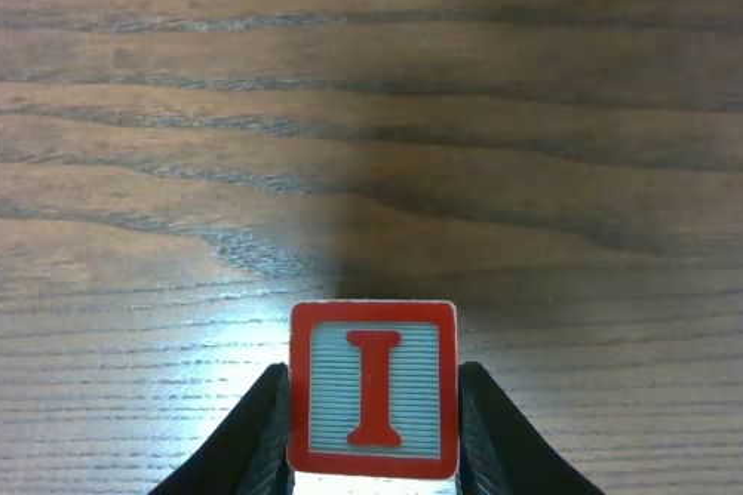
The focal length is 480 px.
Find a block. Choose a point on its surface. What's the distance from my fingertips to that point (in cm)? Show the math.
Where the fingertips would meet: pixel (365, 402), depth ≈ 9.5 cm
Block: pixel (372, 346), depth ≈ 8.2 cm
Ahead = object depth − fingertip depth = 8.2 − 9.5 = -1.3 cm
Right of the fingertips ≈ 0.1 cm
Down from the fingertips ≈ -1.4 cm
Total distance = √(ahead² + right² + down²) = √((-1.3)² + 0.1² + (-1.4)²) = 1.9 cm
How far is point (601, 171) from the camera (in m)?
0.115
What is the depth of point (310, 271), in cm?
12.2
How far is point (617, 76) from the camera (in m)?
0.112
